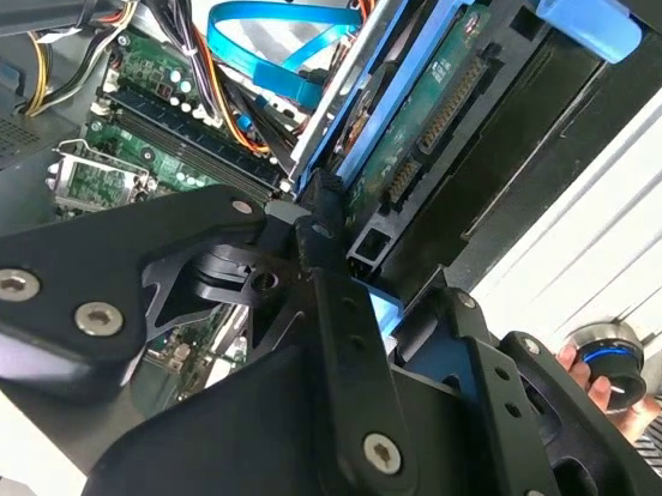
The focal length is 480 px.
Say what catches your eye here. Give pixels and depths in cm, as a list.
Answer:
- disk (433,118): 11.3 cm

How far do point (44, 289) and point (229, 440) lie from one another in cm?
3.3

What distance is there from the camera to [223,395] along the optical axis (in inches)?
2.69

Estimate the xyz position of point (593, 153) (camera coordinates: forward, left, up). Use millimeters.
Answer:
(186, -104, 37)

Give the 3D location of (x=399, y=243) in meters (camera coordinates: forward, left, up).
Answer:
(0.126, -0.018, 0.001)

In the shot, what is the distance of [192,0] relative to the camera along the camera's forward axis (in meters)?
0.33

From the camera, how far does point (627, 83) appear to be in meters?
0.17

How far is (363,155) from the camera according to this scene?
14.7 centimetres

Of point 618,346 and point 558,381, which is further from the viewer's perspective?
point 618,346

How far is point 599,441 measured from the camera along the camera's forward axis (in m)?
0.09

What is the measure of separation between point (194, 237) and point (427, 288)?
65 mm

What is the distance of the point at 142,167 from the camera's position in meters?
0.38

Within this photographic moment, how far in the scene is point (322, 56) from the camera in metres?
0.34

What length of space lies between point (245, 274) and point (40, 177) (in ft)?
1.06

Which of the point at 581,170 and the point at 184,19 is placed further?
the point at 184,19

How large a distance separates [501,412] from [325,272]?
0.04 metres

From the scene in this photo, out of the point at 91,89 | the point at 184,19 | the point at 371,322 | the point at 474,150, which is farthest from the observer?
the point at 91,89

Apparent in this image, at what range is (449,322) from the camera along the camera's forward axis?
0.11 m
